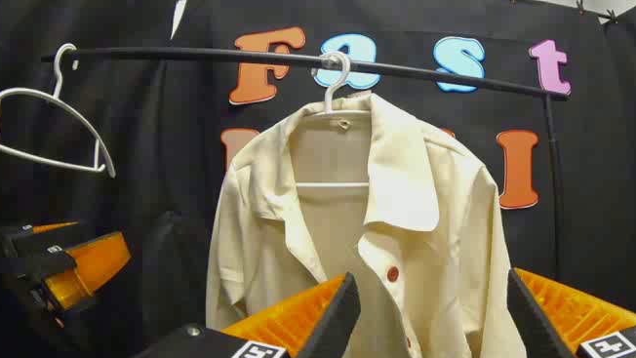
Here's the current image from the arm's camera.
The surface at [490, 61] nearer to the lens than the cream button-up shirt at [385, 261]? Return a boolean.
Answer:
false
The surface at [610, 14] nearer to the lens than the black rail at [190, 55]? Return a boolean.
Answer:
false
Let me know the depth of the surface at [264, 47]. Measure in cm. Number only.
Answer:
110.8
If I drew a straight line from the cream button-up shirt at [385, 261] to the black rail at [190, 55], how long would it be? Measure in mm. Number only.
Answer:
403
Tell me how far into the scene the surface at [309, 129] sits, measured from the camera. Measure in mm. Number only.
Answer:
415
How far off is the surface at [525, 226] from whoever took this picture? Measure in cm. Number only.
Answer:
90.1
